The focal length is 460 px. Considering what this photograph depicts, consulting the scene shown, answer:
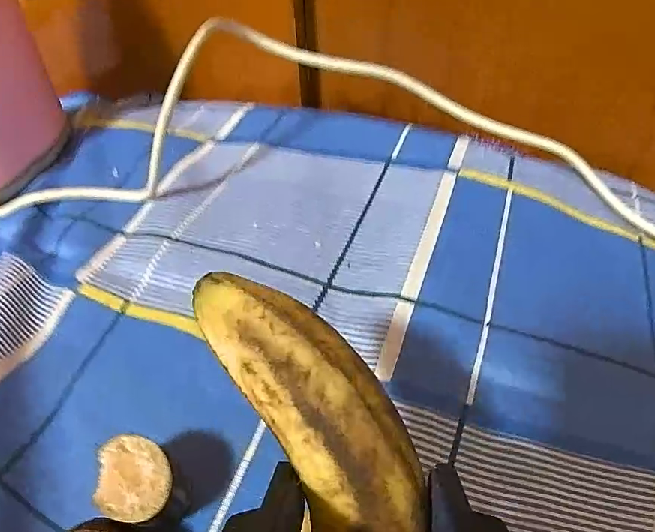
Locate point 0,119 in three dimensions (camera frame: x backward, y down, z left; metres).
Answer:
(-0.277, -0.125, 0.249)

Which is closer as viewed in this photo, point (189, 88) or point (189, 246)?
point (189, 246)

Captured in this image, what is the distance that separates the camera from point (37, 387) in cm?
18.8

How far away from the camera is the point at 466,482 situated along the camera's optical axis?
0.510ft

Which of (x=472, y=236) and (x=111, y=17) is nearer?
(x=472, y=236)

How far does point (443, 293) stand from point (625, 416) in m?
0.105

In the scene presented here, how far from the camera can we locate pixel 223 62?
14.78 inches

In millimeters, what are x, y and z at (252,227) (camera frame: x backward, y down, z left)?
(-256, -22, 42)

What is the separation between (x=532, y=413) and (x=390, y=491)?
10.4 centimetres

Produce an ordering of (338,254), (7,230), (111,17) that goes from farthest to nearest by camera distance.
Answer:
(111,17) → (7,230) → (338,254)

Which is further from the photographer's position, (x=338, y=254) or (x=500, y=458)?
(x=338, y=254)

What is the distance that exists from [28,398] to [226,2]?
323 mm

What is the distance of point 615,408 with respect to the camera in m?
0.168

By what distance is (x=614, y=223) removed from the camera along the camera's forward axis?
0.253 metres

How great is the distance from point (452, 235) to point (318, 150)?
11.7 cm

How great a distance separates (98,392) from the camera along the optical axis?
18.8 cm

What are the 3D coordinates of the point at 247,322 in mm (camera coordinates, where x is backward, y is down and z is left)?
(-109, 13, 19)

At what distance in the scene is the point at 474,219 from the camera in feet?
0.821

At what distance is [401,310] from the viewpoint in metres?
0.211

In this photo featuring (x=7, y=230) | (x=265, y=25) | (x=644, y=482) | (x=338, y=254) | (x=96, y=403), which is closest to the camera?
(x=644, y=482)

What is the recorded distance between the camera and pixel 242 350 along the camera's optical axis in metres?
0.109

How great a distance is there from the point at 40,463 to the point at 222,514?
9.0 cm

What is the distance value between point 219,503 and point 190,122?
0.296m
